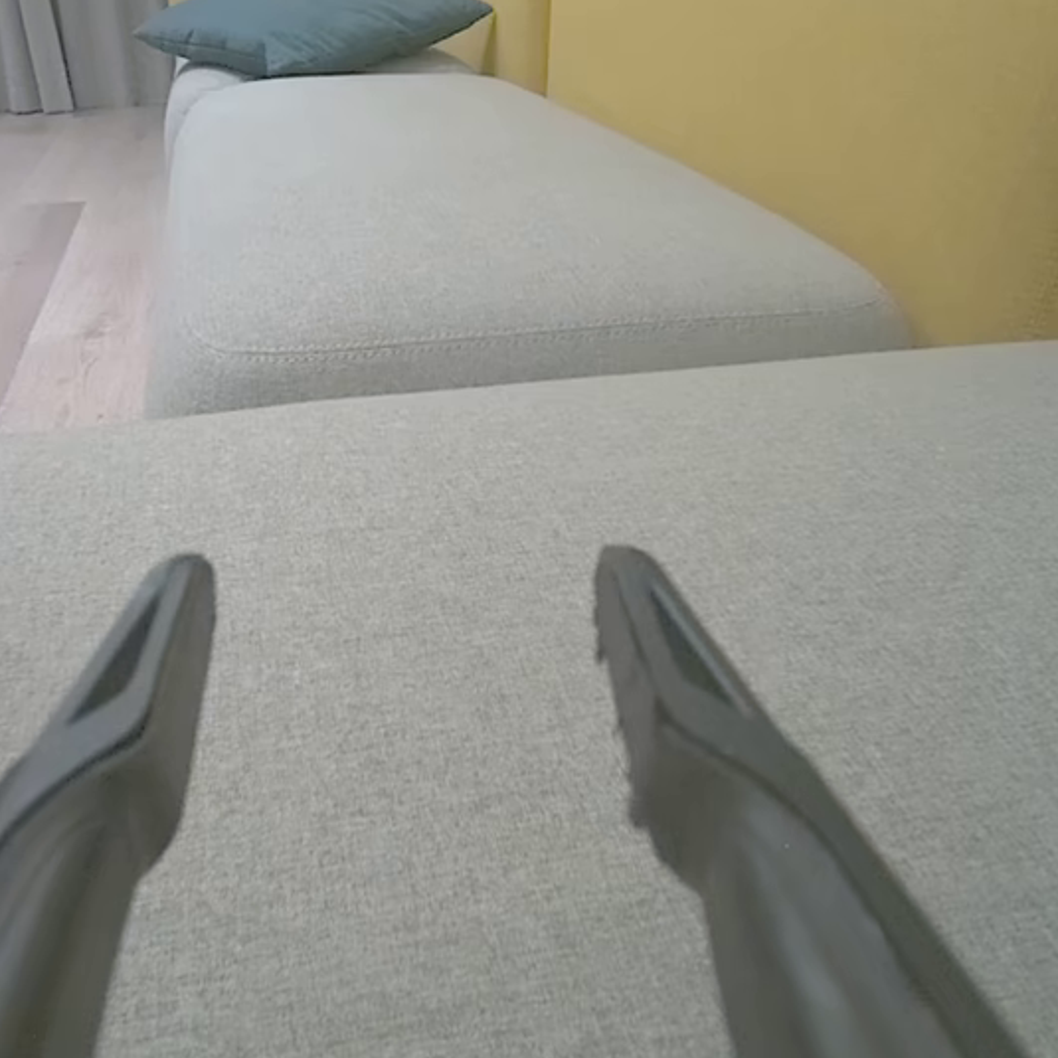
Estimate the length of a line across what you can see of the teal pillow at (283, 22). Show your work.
Actual size: about 65.2 cm
Edge pixels: (137, 30), (488, 12)
Size in the image = sqrt((488 - 137)^2 + (30 - 12)^2) = 351 px
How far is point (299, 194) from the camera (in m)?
0.85
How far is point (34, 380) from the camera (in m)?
1.40
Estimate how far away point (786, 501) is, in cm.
36.3
